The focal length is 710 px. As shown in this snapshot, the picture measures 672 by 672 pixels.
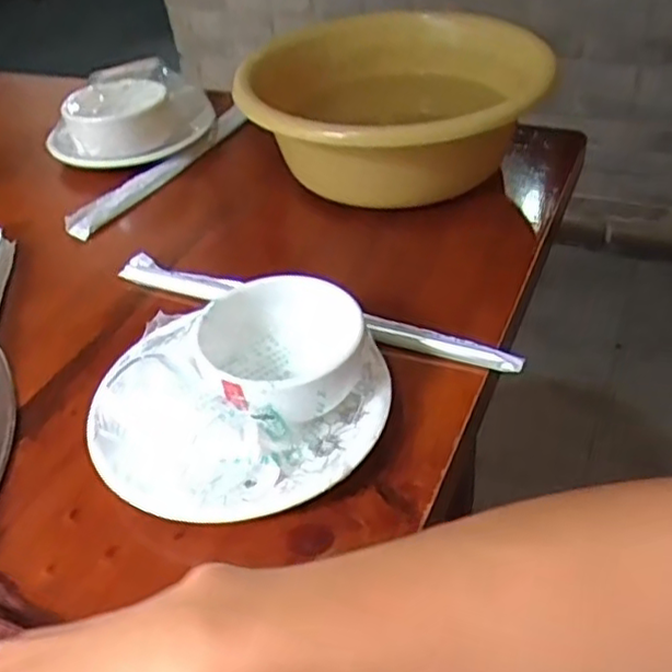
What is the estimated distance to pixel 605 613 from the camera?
24.9 centimetres

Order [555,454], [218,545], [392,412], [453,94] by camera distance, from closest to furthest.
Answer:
[218,545] < [392,412] < [453,94] < [555,454]

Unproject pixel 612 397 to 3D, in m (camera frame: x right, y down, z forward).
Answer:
(0.541, 0.121, 1.377)

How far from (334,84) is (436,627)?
0.582 m

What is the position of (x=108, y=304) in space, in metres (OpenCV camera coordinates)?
(-0.162, -0.022, 0.510)

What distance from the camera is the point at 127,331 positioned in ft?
1.544

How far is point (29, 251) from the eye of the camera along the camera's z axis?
565 mm

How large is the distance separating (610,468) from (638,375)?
0.240 metres

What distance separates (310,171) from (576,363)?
103.2 centimetres

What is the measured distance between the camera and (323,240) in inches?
21.78

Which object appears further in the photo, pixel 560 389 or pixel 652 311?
pixel 652 311

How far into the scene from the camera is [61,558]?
0.350m

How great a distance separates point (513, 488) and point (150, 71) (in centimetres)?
91.4

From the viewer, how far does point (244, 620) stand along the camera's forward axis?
0.800 ft

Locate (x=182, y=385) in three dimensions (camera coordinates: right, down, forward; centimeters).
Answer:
(-7.8, 2.5, 36.2)

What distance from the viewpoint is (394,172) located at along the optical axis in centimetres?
51.8

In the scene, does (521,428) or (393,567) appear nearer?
(393,567)

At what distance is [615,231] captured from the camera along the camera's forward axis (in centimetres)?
166.8

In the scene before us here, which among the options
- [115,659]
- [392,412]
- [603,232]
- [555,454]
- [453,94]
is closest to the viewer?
[115,659]

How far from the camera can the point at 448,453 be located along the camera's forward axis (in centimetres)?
38.1

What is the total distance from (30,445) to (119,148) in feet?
1.015

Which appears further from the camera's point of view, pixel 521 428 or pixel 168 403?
pixel 521 428

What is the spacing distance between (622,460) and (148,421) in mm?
1171
